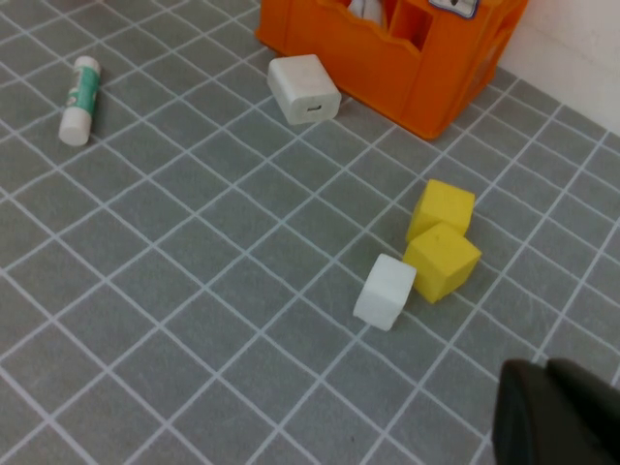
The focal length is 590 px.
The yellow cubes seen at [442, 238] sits 15.8 inches from the camera.
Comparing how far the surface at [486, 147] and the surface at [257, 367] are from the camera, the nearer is the surface at [257, 367].
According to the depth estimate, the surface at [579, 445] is 3.3 inches from the camera.
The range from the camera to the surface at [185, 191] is 17.3 inches.
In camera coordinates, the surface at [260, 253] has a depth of 16.3 inches.
